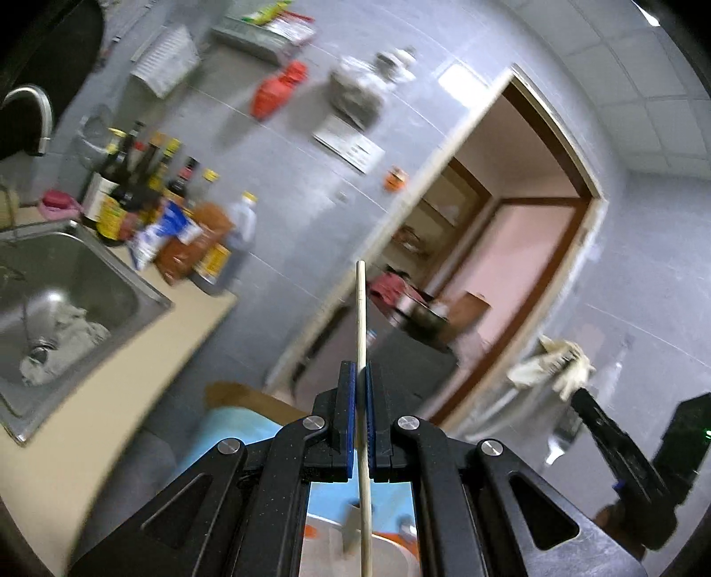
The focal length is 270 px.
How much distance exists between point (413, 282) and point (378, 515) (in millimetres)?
1939

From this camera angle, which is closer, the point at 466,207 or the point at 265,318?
the point at 265,318

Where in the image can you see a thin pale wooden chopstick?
(361, 355)

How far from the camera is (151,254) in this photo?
0.46 m

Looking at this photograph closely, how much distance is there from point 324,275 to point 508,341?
0.79 metres

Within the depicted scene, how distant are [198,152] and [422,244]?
184.1 centimetres

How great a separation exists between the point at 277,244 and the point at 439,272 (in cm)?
162.8

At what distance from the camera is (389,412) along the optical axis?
0.09 metres

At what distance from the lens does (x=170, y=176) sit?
1.776 feet

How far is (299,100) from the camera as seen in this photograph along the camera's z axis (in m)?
0.57

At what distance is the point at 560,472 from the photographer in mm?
572

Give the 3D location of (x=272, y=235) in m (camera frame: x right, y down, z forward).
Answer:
(-0.219, -0.165, 0.670)

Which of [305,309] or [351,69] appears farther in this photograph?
[305,309]

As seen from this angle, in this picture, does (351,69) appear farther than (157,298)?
Yes

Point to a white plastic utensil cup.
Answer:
[391,550]

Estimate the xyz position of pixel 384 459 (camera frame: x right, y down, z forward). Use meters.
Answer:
(0.008, 0.045, 0.067)

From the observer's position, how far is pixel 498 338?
3.412 feet

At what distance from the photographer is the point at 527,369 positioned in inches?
33.18

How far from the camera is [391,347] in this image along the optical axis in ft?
4.01
